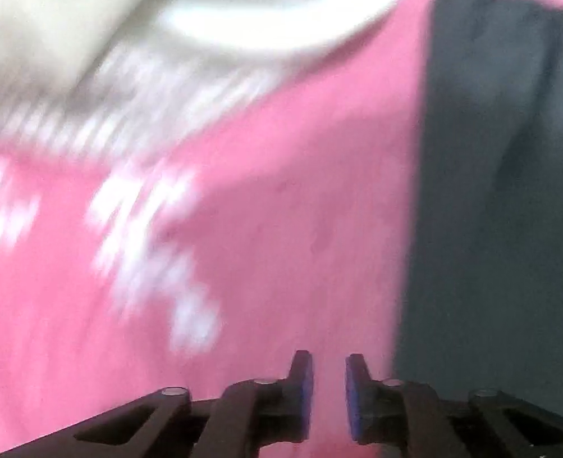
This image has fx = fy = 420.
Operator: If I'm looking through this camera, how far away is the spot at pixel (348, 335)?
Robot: Around 9.1 in.
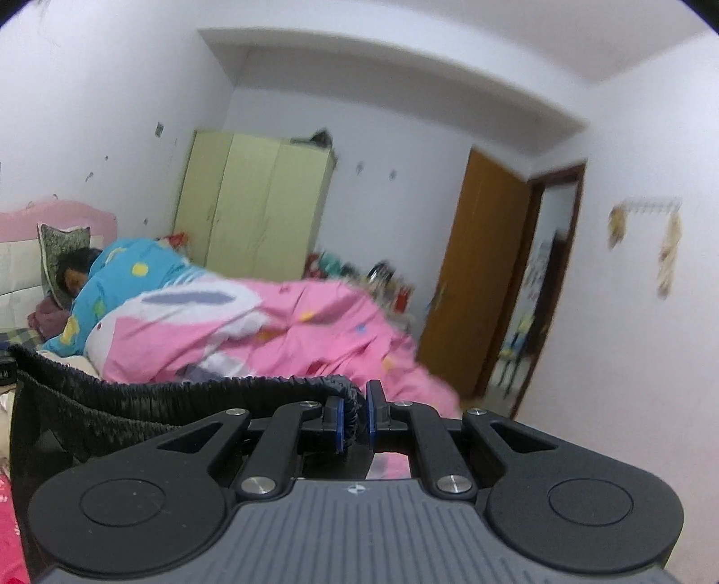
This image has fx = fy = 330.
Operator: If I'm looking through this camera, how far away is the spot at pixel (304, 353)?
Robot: Around 40.1 in.
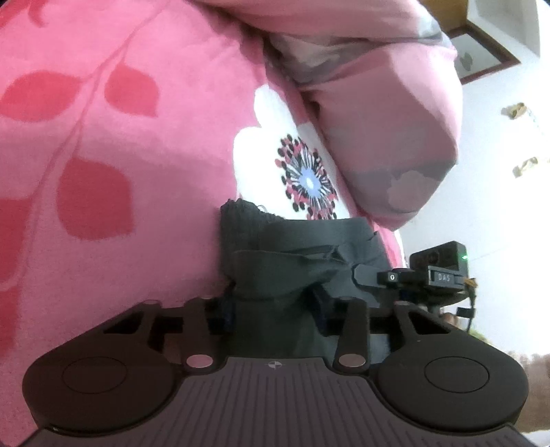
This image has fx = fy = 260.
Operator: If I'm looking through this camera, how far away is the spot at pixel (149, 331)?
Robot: Around 2.8 in.
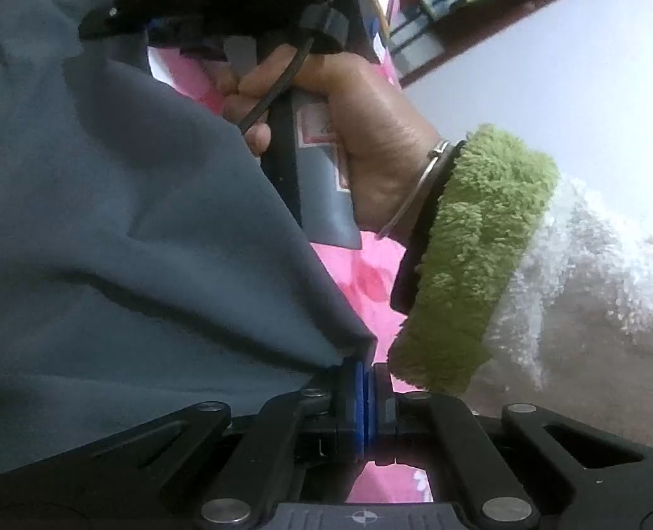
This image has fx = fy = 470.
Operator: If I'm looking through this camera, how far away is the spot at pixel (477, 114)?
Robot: Around 64.8 in.
